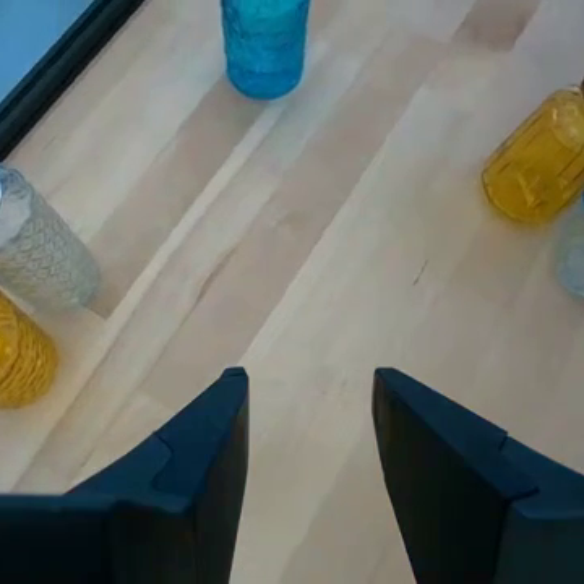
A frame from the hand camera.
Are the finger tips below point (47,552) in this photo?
no
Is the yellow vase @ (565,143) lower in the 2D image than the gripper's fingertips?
no
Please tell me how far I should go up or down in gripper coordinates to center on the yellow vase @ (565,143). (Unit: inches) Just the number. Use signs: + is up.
1.4
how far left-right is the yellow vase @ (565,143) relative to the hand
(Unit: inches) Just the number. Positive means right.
6.8
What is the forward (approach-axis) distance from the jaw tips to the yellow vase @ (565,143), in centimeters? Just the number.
23.0
